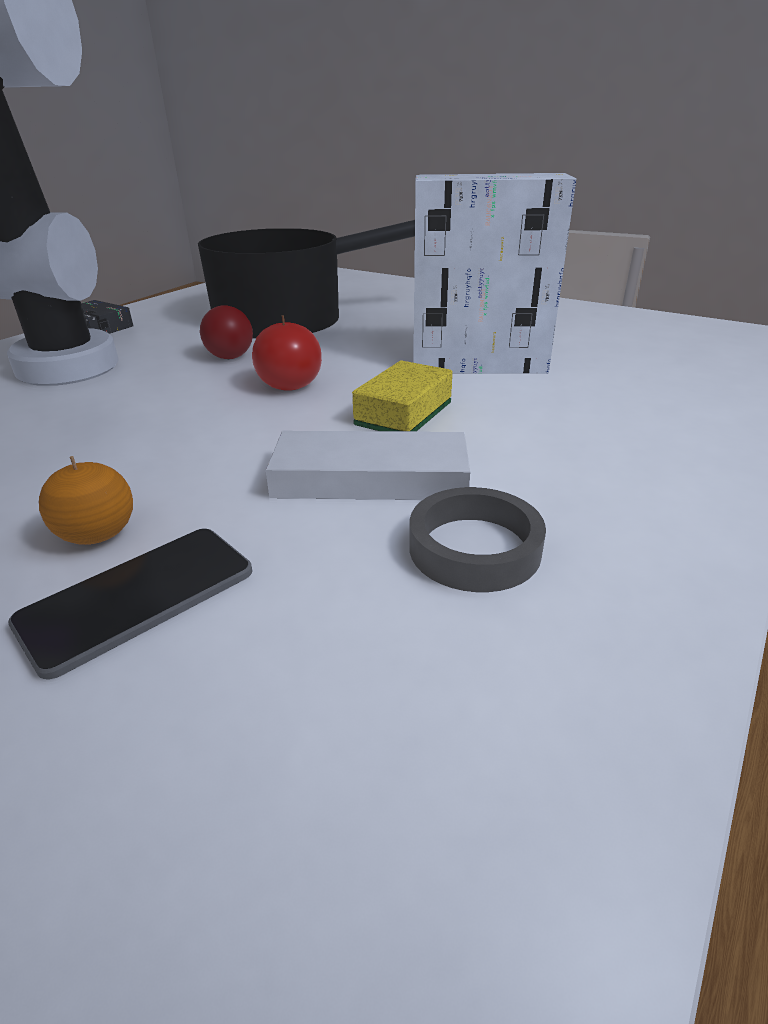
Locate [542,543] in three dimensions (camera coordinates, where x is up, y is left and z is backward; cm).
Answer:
(-2.2, -10.9, -41.7)

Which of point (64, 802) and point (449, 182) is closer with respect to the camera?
point (64, 802)

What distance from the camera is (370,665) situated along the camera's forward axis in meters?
0.36

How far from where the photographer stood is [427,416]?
2.060 feet

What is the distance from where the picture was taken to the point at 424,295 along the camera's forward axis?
69.3 centimetres

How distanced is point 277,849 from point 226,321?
0.64 m

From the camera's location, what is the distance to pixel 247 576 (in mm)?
423

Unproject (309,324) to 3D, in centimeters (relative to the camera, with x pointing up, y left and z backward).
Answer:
(27.2, 10.8, -87.6)

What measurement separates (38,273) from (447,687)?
64.1 cm

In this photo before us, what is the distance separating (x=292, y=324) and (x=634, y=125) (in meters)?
3.18

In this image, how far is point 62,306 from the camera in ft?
2.34

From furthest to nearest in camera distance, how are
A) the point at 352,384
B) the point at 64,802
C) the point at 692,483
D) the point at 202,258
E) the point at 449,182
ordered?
the point at 202,258 > the point at 352,384 > the point at 449,182 > the point at 692,483 > the point at 64,802

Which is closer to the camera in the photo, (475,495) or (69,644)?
(69,644)

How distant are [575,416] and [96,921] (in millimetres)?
570

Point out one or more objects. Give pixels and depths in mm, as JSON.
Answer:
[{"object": "box", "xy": [489, 269], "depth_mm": 674}, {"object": "phone", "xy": [125, 601], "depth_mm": 395}]

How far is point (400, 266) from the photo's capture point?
396.6 cm

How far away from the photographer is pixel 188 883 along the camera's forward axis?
25.8cm

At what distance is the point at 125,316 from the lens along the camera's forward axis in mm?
911
